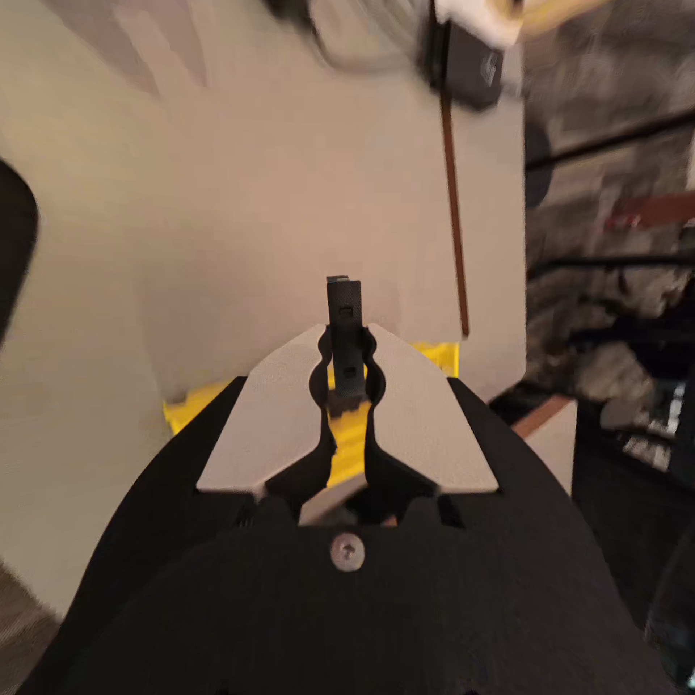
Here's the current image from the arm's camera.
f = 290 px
From where the picture was taken, the surface at [548, 624] is about 4.2 cm away.
Of the surface at [359, 431] and the surface at [119, 218], nearest the camera position is the surface at [119, 218].
Relative to the camera, the surface at [595, 283] is deeper than the surface at [539, 306] by 29.8 cm.
The Euclidean distance from the surface at [539, 306] to the surface at [29, 664] measures 264.1 cm.
